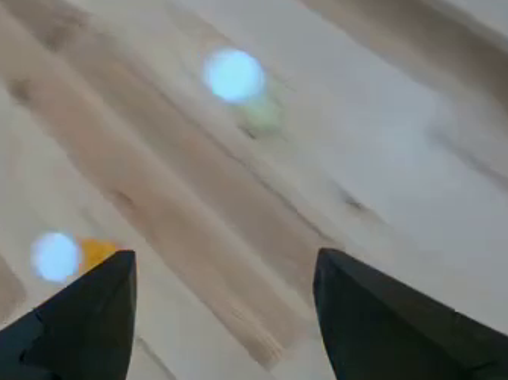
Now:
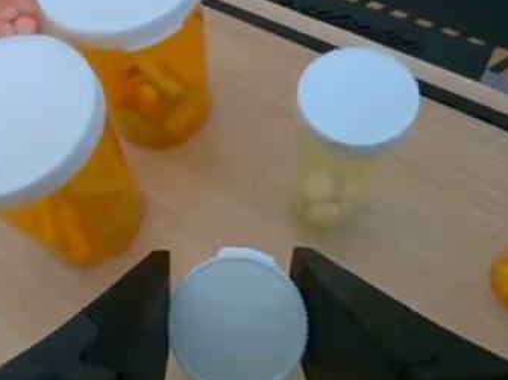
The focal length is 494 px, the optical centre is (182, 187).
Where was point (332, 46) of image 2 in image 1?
out of view
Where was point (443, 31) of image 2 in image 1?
out of view
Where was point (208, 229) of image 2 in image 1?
out of view
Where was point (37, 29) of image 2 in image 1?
out of view
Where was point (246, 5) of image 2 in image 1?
out of view
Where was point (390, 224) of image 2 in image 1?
out of view
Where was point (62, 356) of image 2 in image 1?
on the gripper
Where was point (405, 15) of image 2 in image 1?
out of view
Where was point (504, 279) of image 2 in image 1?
out of view
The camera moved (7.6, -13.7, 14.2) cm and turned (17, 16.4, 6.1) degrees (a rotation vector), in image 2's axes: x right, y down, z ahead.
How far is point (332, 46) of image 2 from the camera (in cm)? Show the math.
In image 1: out of view, so can't triangulate
Estimated depth ≈ 21.7 cm
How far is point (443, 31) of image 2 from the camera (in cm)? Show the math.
In image 1: out of view, so can't triangulate
Estimated depth ≈ 119.4 cm
